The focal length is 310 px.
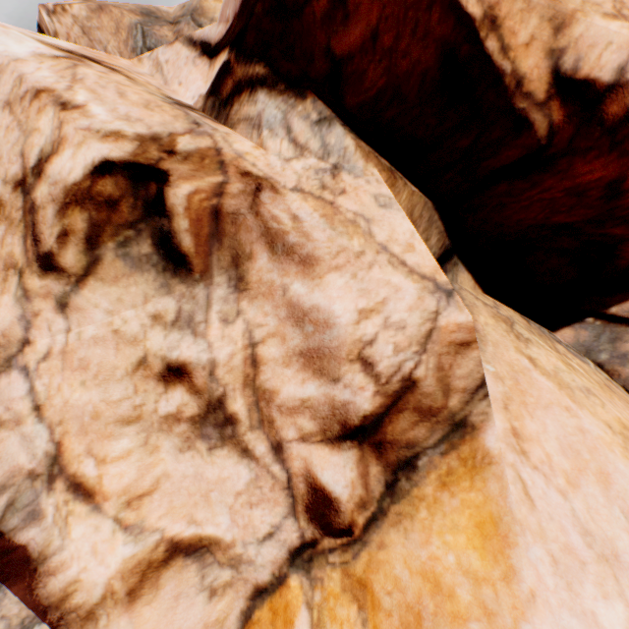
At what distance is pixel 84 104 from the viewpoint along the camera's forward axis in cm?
380

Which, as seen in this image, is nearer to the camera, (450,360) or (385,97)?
(450,360)

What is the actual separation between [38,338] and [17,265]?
0.94 meters

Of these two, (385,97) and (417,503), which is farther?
(385,97)

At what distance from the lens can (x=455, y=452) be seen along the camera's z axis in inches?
146

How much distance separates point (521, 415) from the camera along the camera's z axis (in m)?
4.32

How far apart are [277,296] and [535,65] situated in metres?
4.50

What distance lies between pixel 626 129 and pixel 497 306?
3.02 m

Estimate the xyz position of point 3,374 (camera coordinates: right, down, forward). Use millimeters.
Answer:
(-4041, 785, 4086)

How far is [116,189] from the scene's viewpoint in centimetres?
343

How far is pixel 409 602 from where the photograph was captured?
344 centimetres

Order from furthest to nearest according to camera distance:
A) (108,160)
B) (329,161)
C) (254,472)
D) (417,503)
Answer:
1. (329,161)
2. (254,472)
3. (417,503)
4. (108,160)

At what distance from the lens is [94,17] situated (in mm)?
11992

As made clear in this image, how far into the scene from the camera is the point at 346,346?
12.7 ft

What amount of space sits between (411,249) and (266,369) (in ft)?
7.91

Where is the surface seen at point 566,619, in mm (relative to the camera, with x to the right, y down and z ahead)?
(2294, 2776, 2861)

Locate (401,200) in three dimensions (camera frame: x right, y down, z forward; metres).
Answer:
(1.38, -1.82, 5.00)

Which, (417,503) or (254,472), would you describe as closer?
(417,503)

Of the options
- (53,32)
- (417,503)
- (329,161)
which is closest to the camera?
(417,503)

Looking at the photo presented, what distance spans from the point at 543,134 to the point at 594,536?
4961mm

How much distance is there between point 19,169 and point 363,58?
464 cm

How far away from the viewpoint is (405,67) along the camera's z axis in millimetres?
4273

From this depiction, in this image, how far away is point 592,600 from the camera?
2977mm
